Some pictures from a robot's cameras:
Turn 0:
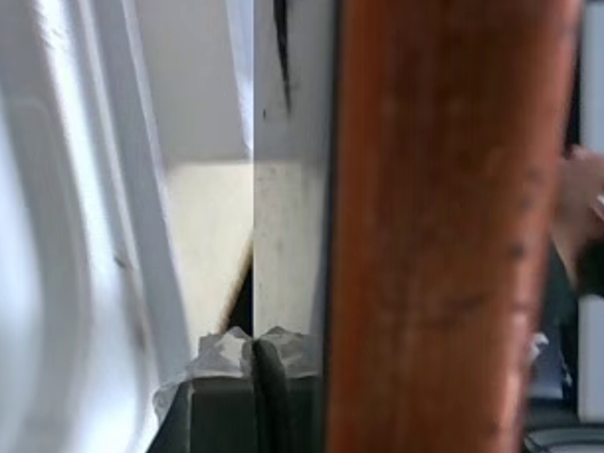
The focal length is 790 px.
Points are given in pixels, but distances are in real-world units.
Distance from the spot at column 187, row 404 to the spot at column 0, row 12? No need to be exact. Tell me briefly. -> Approximately 9 cm.
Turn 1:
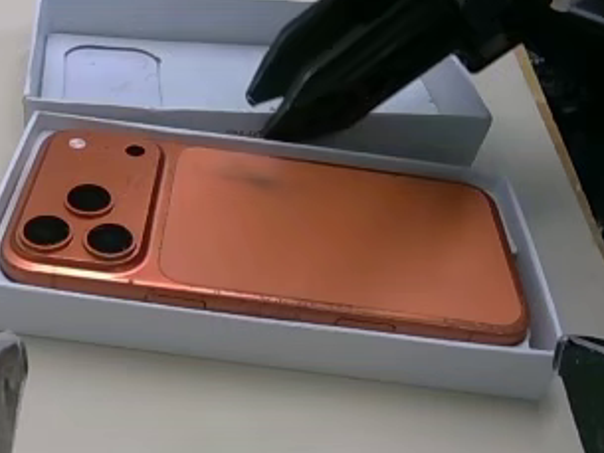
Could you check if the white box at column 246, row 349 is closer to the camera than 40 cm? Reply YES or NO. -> YES
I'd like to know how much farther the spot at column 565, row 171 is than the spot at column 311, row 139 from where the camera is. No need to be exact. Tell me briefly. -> My estimate is 4 cm.
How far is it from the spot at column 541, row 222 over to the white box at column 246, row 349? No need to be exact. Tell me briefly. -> It's about 14 cm.
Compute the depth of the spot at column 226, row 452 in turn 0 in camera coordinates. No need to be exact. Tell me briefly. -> 7 cm.
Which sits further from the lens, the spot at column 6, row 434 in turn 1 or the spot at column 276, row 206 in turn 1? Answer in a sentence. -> The spot at column 276, row 206 in turn 1 sits farther back.
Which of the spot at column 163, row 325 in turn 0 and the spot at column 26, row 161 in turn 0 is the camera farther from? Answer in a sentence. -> The spot at column 163, row 325 in turn 0 sits farther back.
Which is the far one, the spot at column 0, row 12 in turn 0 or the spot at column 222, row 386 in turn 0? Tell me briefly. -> The spot at column 0, row 12 in turn 0.
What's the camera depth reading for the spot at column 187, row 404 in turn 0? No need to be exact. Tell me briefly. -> Around 7 cm.
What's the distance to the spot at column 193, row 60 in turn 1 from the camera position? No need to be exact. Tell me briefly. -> About 35 cm from the camera.
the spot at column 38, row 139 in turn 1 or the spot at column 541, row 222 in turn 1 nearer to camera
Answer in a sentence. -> The closer one is the spot at column 38, row 139 in turn 1.
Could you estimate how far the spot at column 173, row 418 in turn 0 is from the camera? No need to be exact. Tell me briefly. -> I'd say 7 cm.
